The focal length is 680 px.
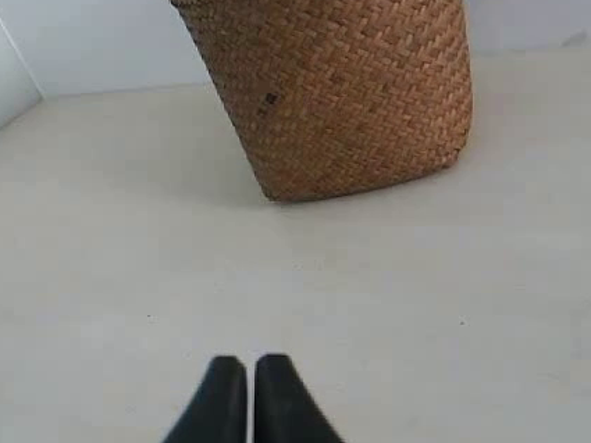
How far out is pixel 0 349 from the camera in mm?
550

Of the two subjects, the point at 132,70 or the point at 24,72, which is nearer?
the point at 132,70

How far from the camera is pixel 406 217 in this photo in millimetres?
514

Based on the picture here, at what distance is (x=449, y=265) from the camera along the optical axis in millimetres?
453

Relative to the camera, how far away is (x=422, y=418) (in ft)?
1.185

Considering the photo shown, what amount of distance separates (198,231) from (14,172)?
0.423m

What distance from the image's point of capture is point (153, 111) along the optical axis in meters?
0.913

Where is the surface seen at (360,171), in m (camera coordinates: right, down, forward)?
(0.051, -0.039, 0.537)

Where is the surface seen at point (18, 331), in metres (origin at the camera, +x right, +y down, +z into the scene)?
(-0.231, 0.092, 0.564)

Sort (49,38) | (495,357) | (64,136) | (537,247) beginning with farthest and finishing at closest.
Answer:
(49,38), (64,136), (537,247), (495,357)

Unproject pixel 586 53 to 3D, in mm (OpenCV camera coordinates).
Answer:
(257, -149, 630)

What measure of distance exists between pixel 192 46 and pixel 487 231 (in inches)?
21.93

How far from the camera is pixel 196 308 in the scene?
506mm

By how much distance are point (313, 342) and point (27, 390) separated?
0.220 m

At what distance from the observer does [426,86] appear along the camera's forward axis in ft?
1.650

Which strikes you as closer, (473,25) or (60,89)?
(473,25)

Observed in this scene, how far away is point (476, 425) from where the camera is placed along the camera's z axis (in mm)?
348

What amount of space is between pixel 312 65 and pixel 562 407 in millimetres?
270

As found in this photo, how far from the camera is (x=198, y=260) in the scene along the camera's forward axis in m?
0.563

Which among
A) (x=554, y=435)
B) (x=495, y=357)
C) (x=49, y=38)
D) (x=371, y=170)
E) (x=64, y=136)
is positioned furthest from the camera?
(x=49, y=38)

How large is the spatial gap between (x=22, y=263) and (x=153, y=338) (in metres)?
0.246

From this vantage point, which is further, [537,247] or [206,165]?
[206,165]

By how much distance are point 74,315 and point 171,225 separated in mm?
124
